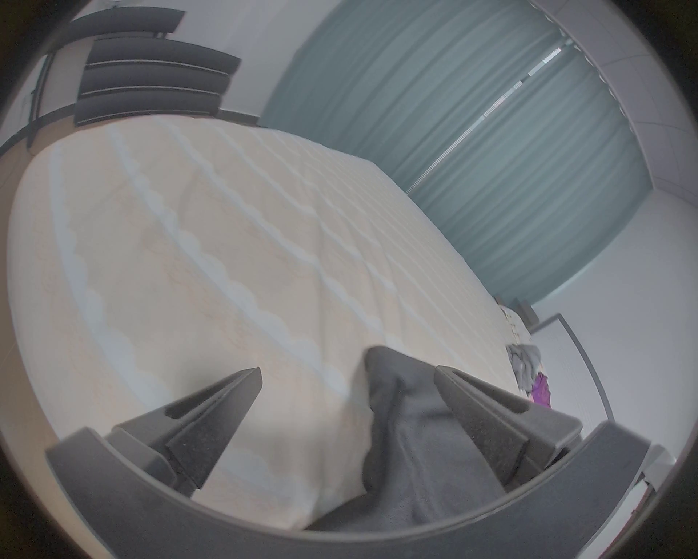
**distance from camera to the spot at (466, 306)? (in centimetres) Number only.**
48.2

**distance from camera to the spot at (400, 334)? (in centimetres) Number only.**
20.9

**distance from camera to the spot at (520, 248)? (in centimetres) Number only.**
129.8

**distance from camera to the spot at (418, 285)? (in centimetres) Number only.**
32.9

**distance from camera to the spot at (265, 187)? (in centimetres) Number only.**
20.2

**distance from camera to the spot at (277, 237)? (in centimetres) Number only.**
16.9

